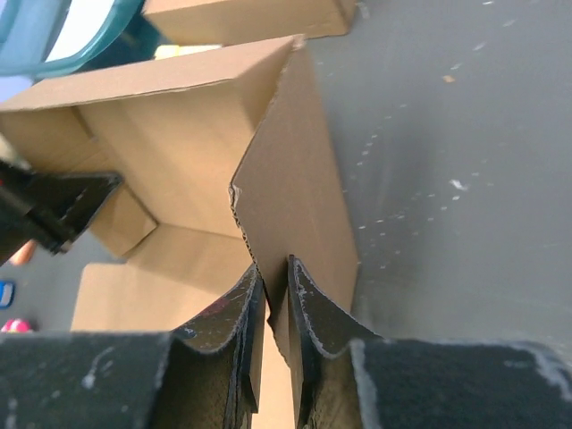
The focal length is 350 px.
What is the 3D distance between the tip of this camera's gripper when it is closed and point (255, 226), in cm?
2.5

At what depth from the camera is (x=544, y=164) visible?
0.808 feet

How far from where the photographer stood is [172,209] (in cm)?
37.0

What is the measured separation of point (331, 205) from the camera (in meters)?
0.223

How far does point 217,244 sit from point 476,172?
241 millimetres

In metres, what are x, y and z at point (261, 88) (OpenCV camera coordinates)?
(-0.011, -0.059, 0.159)

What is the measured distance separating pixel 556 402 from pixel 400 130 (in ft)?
0.979

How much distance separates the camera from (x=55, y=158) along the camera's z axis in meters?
0.313

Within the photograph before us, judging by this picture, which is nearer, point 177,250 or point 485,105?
point 485,105

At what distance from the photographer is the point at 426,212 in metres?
0.277

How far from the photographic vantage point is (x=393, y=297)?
0.272 meters

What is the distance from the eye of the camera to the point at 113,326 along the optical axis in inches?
15.00

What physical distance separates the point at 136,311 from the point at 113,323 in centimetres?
3.6

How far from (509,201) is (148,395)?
0.282 meters

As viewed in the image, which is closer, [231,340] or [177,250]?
[231,340]

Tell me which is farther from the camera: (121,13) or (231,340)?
(121,13)

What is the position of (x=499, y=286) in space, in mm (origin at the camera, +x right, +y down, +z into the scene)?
(148, 48, 241)

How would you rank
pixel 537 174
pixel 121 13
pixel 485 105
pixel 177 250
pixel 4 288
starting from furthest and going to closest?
pixel 4 288, pixel 121 13, pixel 177 250, pixel 485 105, pixel 537 174

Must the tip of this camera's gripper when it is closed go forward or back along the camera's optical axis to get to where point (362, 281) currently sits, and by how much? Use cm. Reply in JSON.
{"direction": "forward", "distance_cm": 13.7}

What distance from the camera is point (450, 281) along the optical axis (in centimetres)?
25.7

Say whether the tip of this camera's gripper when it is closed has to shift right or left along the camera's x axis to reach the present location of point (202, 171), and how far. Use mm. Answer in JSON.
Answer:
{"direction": "left", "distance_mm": 68}

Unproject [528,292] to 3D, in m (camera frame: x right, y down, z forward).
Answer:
(0.163, 0.050, 0.233)

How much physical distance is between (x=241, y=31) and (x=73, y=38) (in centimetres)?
35.6

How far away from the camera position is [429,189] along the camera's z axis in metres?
0.280

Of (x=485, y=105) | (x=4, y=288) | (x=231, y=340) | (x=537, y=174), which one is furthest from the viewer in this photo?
(x=4, y=288)

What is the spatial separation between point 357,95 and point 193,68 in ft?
0.626

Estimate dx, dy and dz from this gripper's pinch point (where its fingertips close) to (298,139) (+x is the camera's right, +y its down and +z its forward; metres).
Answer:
(0.010, -0.058, 0.023)
